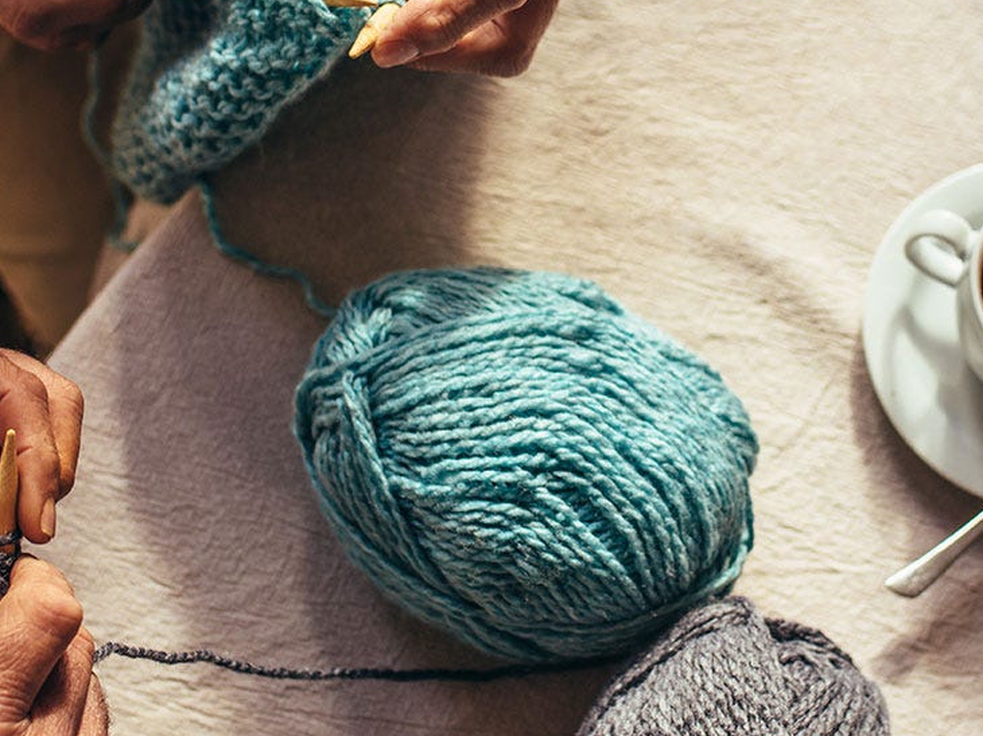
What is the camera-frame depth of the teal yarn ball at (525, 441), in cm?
64.0
